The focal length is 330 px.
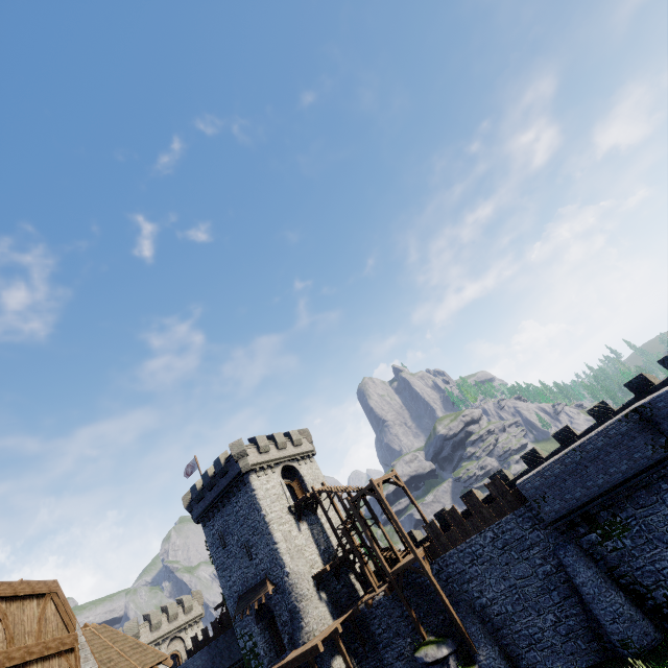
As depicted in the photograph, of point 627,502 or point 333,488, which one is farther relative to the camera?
point 333,488

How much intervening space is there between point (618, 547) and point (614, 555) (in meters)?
0.55

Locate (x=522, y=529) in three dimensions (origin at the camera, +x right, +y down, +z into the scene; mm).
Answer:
(12207, 12680, 21641)

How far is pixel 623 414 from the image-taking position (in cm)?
1900

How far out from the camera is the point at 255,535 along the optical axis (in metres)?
30.8

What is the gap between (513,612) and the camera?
2141 cm

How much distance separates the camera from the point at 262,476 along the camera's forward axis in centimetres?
3319

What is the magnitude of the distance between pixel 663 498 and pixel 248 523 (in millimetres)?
30471

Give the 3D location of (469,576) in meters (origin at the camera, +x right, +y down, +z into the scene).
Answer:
(9.36, 16.81, 23.14)

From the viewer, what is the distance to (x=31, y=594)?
997 centimetres

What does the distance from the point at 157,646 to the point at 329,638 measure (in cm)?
3100

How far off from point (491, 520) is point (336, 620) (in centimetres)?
1466

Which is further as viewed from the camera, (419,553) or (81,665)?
(419,553)

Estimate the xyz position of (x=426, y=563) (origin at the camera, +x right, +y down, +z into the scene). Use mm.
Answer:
(6720, 16666, 24297)

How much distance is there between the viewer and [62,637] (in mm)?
10273

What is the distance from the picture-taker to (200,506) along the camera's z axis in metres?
35.4

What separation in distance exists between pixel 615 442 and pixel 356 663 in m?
24.3

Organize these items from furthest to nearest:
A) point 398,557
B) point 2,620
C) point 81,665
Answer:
point 398,557, point 81,665, point 2,620

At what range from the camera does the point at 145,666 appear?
58.9 feet

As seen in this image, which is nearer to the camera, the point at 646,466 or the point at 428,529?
the point at 646,466

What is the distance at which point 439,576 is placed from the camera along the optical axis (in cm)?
2427

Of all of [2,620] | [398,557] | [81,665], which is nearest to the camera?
[2,620]

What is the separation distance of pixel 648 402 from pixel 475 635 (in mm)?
18089
